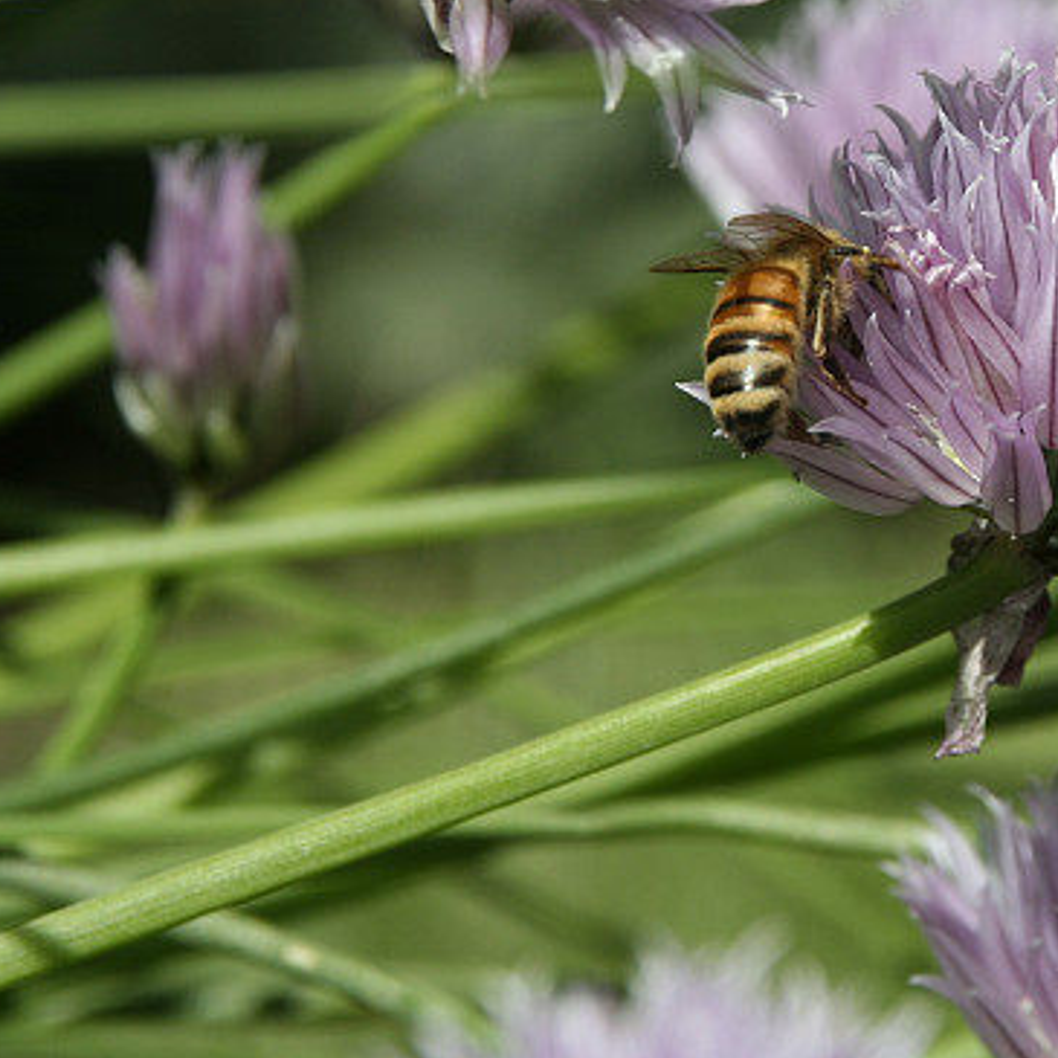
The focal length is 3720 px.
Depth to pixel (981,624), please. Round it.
18 cm.
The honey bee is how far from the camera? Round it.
19 cm.
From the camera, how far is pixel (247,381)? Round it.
26 cm.
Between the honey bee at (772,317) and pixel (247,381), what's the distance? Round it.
8 cm.
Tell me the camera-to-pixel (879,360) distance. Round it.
18 cm.
